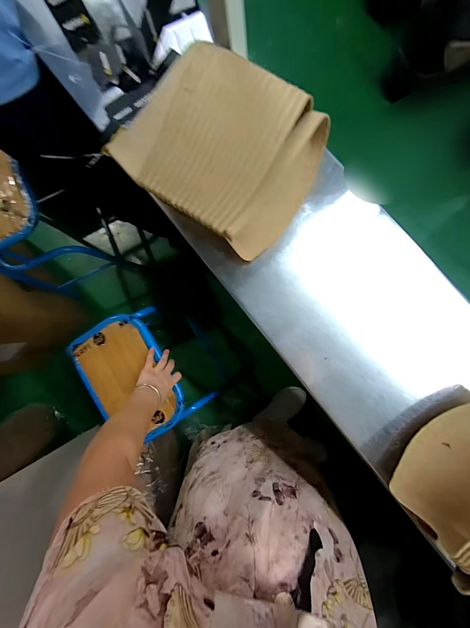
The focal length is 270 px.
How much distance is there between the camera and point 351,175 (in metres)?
0.460

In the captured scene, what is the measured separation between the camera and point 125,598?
15.0cm

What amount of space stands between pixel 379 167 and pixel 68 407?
1.451m

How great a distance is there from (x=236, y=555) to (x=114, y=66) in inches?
31.58

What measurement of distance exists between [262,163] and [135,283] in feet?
3.315

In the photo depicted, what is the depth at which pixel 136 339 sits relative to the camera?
0.652 m

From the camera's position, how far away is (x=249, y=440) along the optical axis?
2.435ft

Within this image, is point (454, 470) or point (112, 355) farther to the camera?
point (112, 355)

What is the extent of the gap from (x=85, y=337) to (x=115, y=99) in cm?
52.5

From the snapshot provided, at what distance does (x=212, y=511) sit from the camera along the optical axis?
0.567m

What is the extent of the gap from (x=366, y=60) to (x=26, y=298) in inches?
49.88

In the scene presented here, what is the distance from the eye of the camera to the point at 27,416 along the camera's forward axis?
1094 mm

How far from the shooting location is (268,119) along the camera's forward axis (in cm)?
27.6

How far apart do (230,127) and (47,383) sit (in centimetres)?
140.3

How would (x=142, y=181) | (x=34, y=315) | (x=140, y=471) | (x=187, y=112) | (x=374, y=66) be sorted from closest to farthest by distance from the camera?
(x=187, y=112) → (x=142, y=181) → (x=374, y=66) → (x=140, y=471) → (x=34, y=315)

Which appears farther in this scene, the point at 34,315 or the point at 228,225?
the point at 34,315

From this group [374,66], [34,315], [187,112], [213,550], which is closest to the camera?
[187,112]

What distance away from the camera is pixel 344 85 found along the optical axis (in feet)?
1.434

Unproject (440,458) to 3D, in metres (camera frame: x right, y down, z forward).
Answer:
(0.256, 0.179, 0.331)

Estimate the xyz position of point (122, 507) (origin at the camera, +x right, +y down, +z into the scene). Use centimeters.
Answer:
(-9.9, 17.1, 23.5)

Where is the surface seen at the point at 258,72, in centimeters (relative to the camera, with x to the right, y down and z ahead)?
(2.5, -25.1, 27.8)

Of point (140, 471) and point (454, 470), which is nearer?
point (454, 470)

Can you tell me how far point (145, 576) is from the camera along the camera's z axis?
0.548 feet
